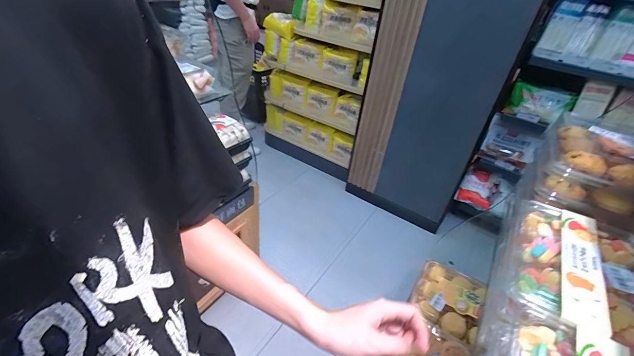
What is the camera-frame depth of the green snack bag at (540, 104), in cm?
146.7
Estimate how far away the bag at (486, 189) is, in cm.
174.2
